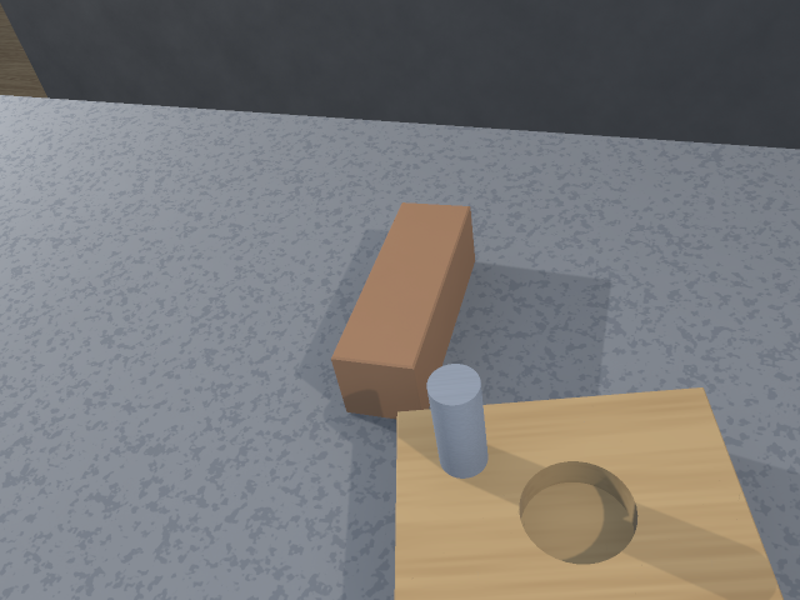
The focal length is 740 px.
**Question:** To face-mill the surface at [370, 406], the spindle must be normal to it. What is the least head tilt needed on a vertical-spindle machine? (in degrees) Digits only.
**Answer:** 90

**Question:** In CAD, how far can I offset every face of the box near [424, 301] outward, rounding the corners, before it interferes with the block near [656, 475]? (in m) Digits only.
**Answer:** 0.018

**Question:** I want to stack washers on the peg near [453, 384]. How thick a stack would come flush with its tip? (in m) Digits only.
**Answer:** 0.038

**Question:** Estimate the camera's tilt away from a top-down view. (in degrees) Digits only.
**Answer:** 48

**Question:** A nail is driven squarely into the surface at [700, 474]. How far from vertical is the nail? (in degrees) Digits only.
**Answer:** 0

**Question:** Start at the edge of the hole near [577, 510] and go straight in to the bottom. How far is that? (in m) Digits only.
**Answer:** 0.012

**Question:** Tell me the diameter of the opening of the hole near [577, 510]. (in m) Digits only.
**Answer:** 0.035

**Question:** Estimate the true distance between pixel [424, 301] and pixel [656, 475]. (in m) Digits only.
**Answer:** 0.113

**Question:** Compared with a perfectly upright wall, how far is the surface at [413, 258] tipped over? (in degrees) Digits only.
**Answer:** 90

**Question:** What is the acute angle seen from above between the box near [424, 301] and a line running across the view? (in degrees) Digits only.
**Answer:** 74

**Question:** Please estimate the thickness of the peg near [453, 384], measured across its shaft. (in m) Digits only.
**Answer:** 0.016

